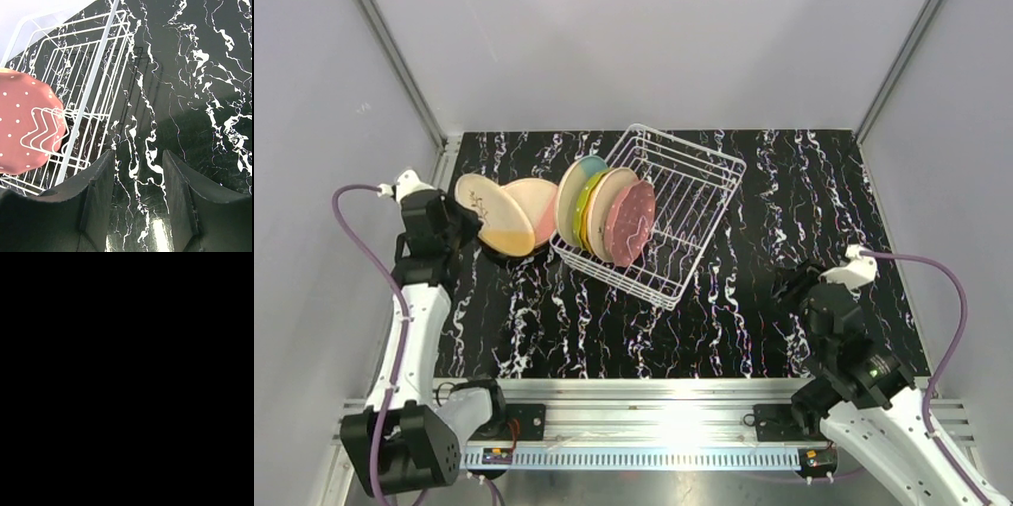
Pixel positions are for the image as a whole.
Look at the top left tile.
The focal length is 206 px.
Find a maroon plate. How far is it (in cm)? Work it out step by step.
Location: (13, 126)
Opposite edges: (18, 72), (18, 173)
Apparent size = 173 - 72 = 101 px
Actual size ≈ 19.9 cm
Depth = focal length × actual size / apparent size = 206 × 19.9 / 101 = 40.6 cm
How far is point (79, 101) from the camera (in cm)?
48.9
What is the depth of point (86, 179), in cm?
9.0
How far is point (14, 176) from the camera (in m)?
0.510
